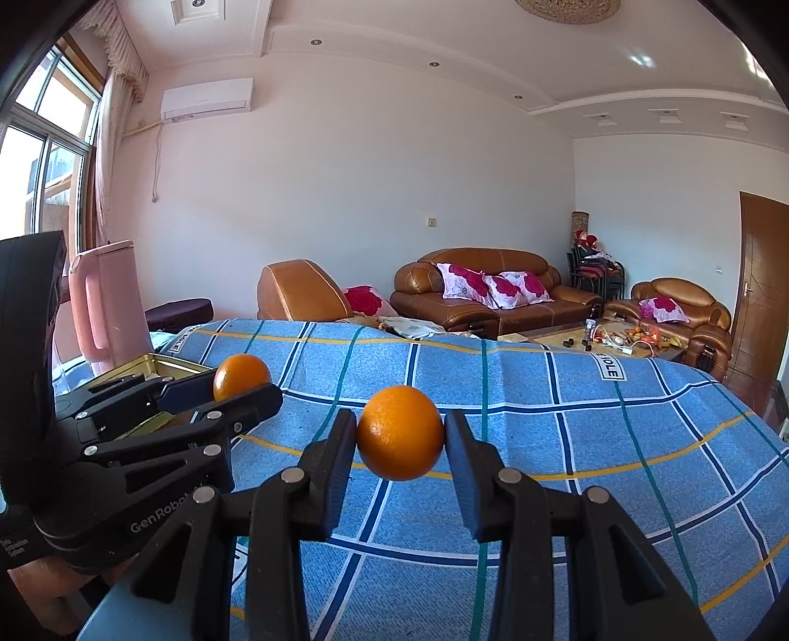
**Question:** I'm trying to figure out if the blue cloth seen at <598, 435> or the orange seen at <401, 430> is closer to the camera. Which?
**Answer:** The orange.

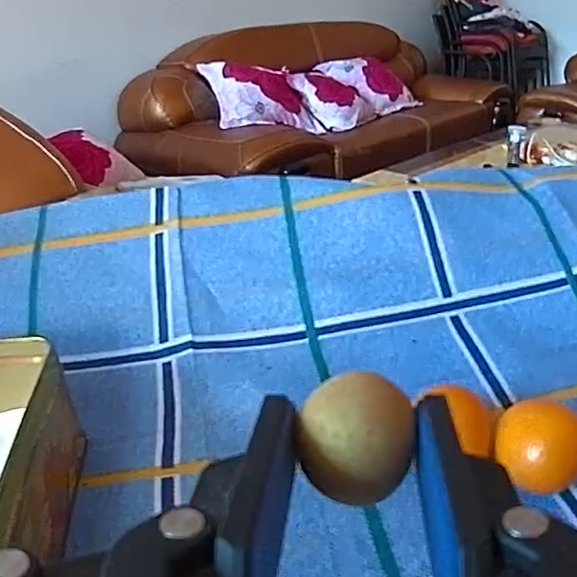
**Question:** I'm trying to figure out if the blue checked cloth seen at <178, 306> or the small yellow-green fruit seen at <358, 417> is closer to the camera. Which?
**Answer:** The small yellow-green fruit.

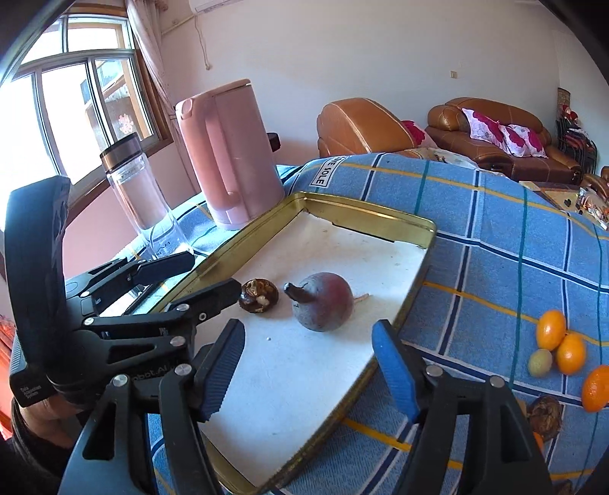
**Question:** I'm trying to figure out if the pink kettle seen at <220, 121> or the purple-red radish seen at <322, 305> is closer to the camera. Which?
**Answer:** The purple-red radish.

